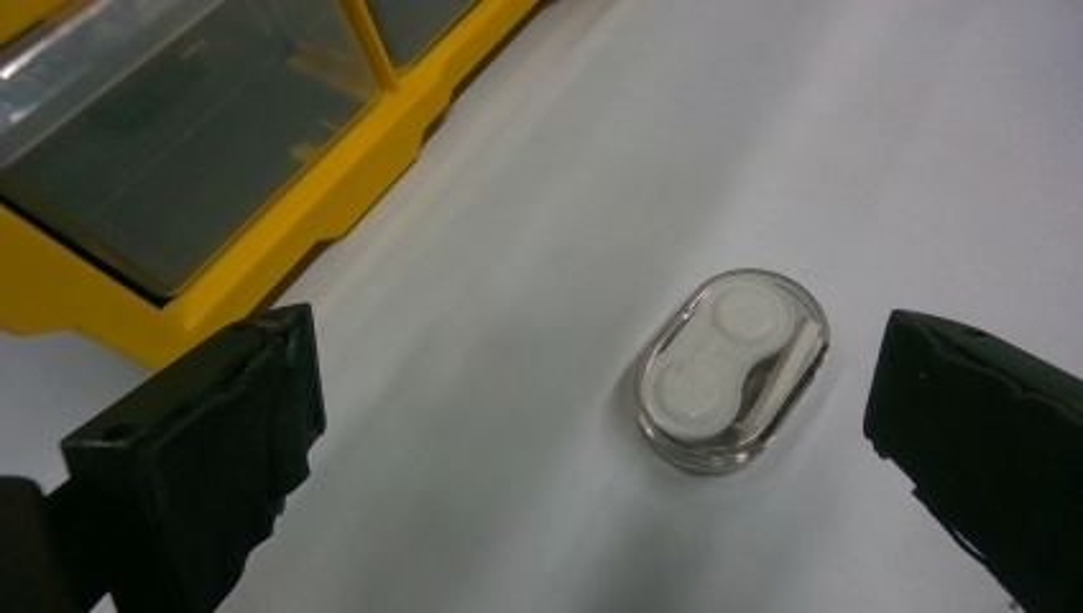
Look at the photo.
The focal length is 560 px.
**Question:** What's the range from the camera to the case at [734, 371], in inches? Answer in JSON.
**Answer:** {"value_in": 6.1}

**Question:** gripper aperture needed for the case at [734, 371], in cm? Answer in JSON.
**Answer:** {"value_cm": 4.1}

